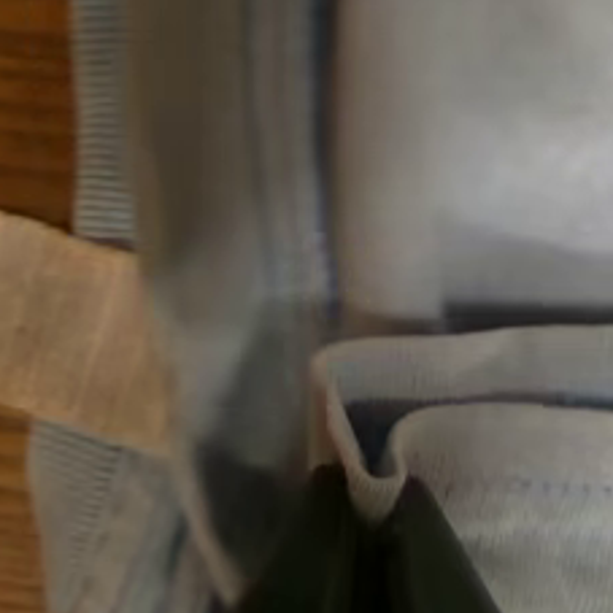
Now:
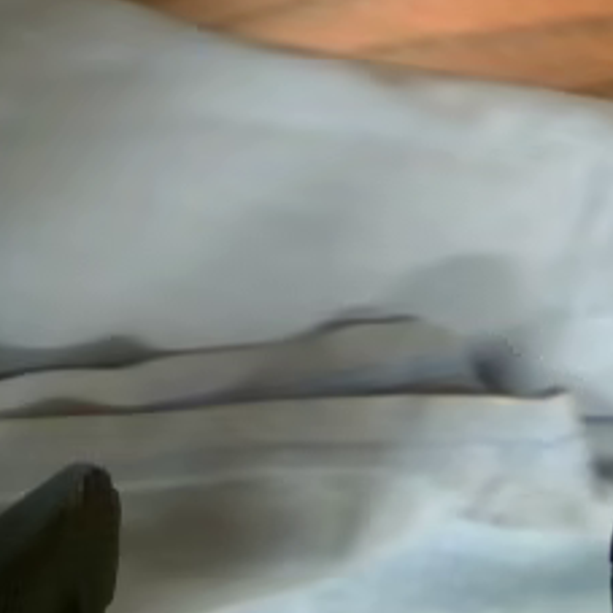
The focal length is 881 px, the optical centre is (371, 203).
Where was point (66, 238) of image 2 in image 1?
[585, 77]
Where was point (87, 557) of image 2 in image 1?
on the gripper
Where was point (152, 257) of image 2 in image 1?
out of view
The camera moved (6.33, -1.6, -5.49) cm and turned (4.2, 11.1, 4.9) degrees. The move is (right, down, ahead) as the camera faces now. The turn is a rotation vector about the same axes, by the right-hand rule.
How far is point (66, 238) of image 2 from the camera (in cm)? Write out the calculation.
Match in image 1: (585, 77)
Lens distortion: small
Without the rotation = (585, 77) rotated by (-4.2, -11.1, -4.9) degrees = (401, 135)
Parallax in x = 401 - 66 = 335 px
Pixels from centre = 401 - 371 = 30 px
Depth = (focal length · move right - pixels from centre · move ahead) / parallax = (881 · 6.33 - 30 · (-5.49)) / 335 = (5576.73 - (-164.7)) / 335 = 5741.43 / 335 = 17.1 cm
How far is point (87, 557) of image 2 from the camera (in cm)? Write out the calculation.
Match in image 1: it moves with the camera, so can't triangulate
Depth ≈ 8.7 cm
